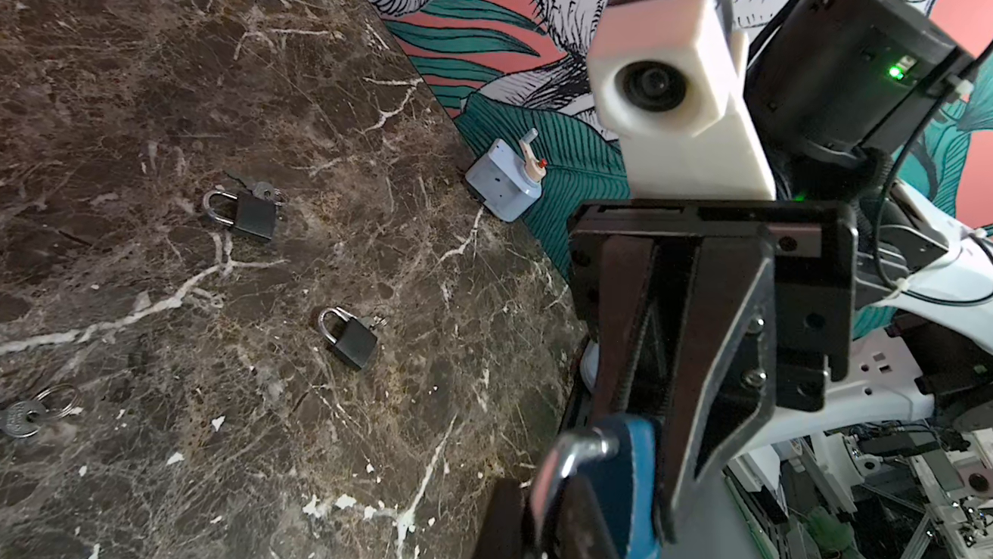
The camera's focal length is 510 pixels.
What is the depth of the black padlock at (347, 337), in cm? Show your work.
Actual span ≈ 5.3 cm
Opposite edges: (320, 313), (370, 358)
Span in the image = √((370 − 320)² + (358 − 313)²) = 67 px
Depth = focal length × actual span / span in the image = 510 × 5.3 / 67 = 40.3 cm
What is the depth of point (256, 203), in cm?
39.5
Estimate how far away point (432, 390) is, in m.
0.460
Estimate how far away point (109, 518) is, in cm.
25.8
